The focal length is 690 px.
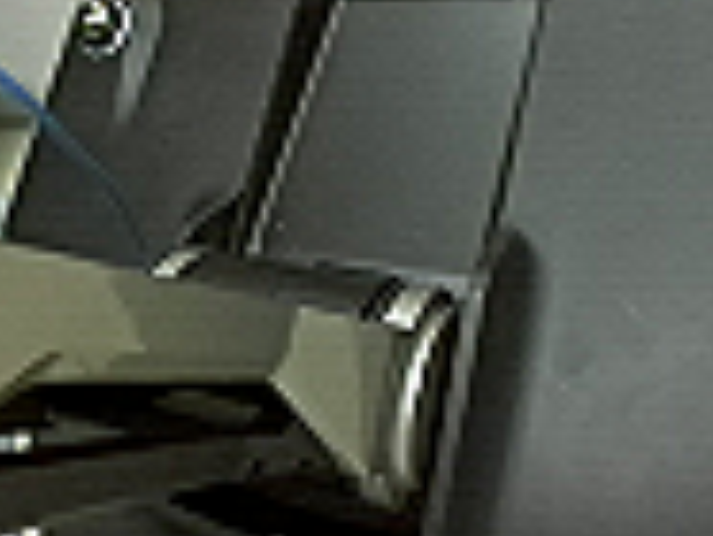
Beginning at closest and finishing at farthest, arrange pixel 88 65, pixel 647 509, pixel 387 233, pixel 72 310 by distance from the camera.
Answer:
pixel 72 310
pixel 647 509
pixel 387 233
pixel 88 65

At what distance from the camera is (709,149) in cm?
39.5

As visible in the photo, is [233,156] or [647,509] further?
[233,156]

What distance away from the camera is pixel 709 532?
0.36 meters

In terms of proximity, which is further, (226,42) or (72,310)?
(226,42)

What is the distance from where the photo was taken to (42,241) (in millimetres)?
571

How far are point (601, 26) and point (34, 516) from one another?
0.41 m

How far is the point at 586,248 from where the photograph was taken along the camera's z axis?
403 millimetres

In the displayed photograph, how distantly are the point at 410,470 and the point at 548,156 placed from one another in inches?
8.19

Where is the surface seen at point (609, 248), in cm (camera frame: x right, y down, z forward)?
(14.8, -1.1, 39.9)

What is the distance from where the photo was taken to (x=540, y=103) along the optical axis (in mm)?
434

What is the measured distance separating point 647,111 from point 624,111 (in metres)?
0.01

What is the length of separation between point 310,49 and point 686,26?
0.882 feet

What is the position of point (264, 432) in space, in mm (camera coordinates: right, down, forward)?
(-38, 68, 288)

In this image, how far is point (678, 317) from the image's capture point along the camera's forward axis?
381 millimetres

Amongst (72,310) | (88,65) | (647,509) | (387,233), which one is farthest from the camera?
(88,65)

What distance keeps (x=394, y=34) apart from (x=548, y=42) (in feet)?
0.43

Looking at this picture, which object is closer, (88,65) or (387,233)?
(387,233)

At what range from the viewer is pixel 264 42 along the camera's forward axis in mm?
528

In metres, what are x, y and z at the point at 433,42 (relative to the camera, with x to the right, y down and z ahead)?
(0.058, -0.168, 0.516)

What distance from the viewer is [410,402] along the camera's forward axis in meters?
0.34

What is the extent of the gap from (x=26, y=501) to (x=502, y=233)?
0.997 feet

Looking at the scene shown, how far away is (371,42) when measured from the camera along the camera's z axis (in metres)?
0.54
